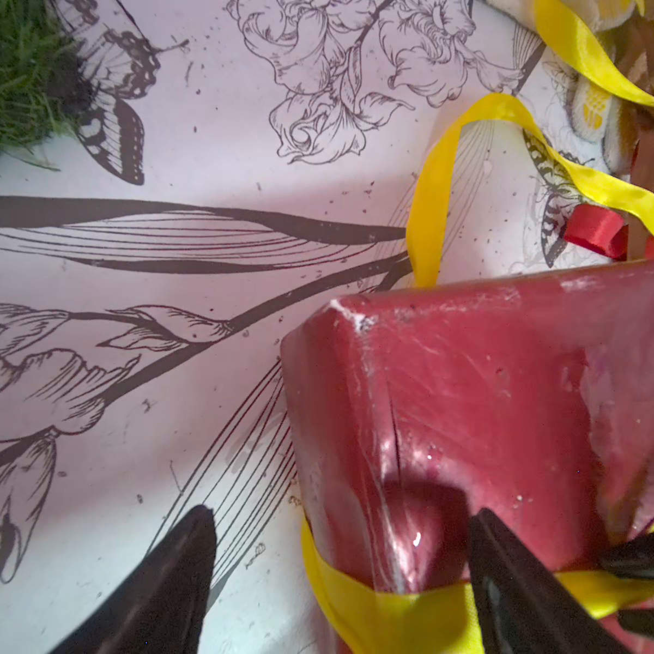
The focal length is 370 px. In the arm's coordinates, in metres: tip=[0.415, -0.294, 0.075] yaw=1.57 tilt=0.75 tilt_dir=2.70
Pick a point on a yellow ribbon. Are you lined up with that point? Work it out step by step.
Yellow ribbon: pixel (393, 612)
Spot straight below the gripper: (344, 527)
Offset right in the picture ~ 0.008 m
Offset up in the picture ~ -0.014 m
Picture right, in the arm's axes = (cos(yaw), sin(yaw)) = (cos(1.57), sin(1.57)) = (0.001, 1.000)
Picture up, in the arm's axes = (-sin(yaw), cos(yaw)) = (-1.000, 0.001)
Move = offset right * picture right + offset up * picture up = 0.008 * (0.001, 1.000) + (-0.014) * (-1.000, 0.001) = (0.014, 0.008) m
Goal = tip + move = (0.415, -0.294) + (0.014, 0.008) = (0.429, -0.286) m
Length of the move = sqrt(0.014**2 + 0.008**2) = 0.016 m
Lined up (within 0.02 m)? 0.016 < 0.02, so yes
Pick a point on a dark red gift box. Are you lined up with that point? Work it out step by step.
Dark red gift box: pixel (518, 395)
Spot straight below the gripper: (344, 527)
Offset right in the picture ~ 0.045 m
Offset up in the picture ~ 0.031 m
Picture right, in the arm's axes = (cos(yaw), sin(yaw)) = (cos(1.57), sin(1.57)) = (0.001, 1.000)
Picture up, in the arm's axes = (-sin(yaw), cos(yaw)) = (-1.000, 0.001)
Move = offset right * picture right + offset up * picture up = 0.045 * (0.001, 1.000) + 0.031 * (-1.000, 0.001) = (-0.031, 0.045) m
Goal = tip + move = (0.415, -0.294) + (-0.031, 0.045) = (0.384, -0.249) m
Length of the move = sqrt((-0.031)**2 + 0.045**2) = 0.055 m
Lined up (within 0.02 m)? 0.055 >= 0.02, so no
